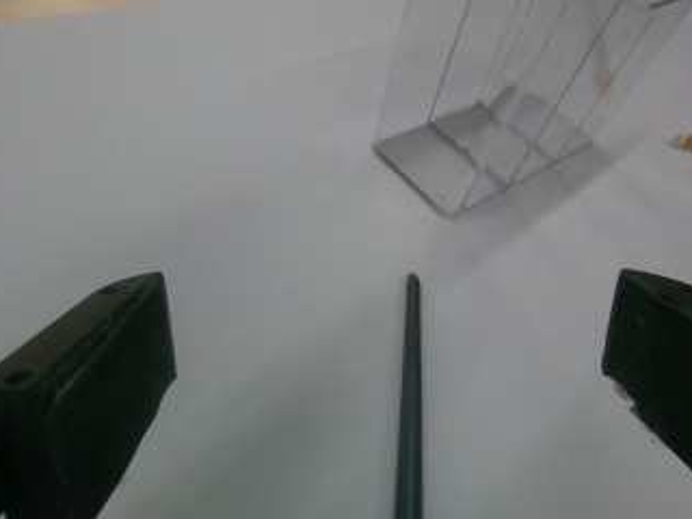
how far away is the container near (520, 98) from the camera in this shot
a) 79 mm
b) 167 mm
b) 167 mm

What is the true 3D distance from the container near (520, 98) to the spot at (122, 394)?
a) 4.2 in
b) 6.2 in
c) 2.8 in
b) 6.2 in

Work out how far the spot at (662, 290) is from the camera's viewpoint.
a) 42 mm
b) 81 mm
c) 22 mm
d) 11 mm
b) 81 mm

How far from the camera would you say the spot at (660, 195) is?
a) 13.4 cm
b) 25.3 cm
b) 25.3 cm

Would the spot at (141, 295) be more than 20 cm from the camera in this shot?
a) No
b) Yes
a) No

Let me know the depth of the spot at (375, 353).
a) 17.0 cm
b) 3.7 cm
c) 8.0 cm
a) 17.0 cm

